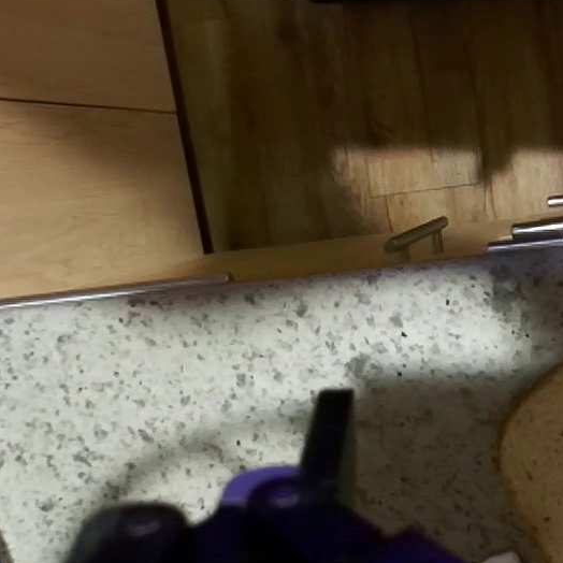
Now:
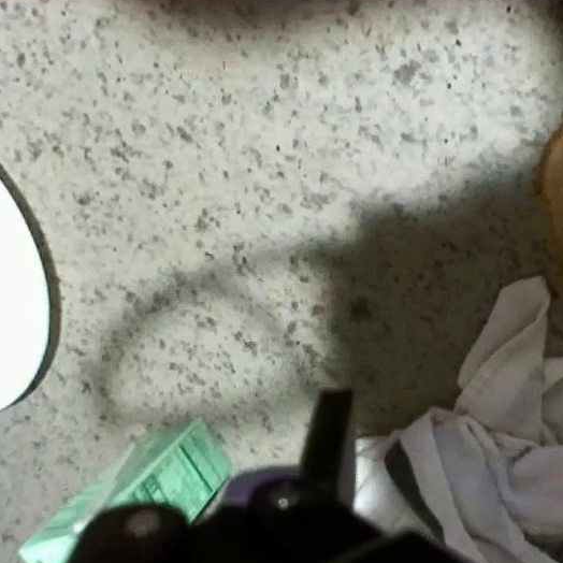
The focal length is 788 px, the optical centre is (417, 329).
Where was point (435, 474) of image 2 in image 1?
out of view
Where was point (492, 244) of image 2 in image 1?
[460, 521]
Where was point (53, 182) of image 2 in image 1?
[15, 490]
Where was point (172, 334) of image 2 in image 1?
out of view
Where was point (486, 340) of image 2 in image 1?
out of view
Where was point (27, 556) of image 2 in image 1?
out of view
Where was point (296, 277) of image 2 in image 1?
out of view
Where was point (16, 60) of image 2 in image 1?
out of view
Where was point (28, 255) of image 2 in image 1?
out of view
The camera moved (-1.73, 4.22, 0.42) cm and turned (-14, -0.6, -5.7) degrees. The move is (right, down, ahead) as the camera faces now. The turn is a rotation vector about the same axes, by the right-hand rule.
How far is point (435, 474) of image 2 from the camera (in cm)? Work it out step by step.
Same point in image 1: out of view, so can't triangulate
Depth by eye ≈ 41.0 cm
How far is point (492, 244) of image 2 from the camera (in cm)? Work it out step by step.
Same point in image 1: (460, 521)
Lens distortion: small
Corrected for the turn = (460, 521) rotated by (14, 0.6, 5.7) degrees = (458, 329)
Shift in y = 329 - 244 = 85 px
Pixels from centre = 329 - 329 = 0 px
Depth = (focal length × move down - pixels from centre × move ahead) / shift = (788 × 4.22 - 0 × 0.42) / 85 = (3325.36 - 0) / 85 = 3325.36 / 85 = 39.1 cm
